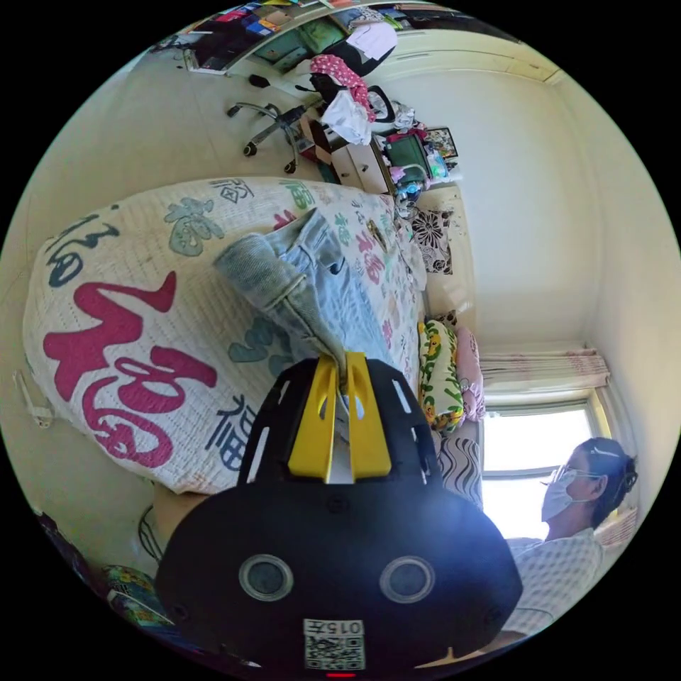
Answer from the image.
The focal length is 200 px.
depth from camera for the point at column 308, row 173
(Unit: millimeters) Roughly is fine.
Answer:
1175 millimetres
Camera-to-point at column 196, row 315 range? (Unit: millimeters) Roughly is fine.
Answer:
198 millimetres
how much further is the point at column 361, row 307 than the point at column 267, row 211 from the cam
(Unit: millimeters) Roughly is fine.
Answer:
297 millimetres
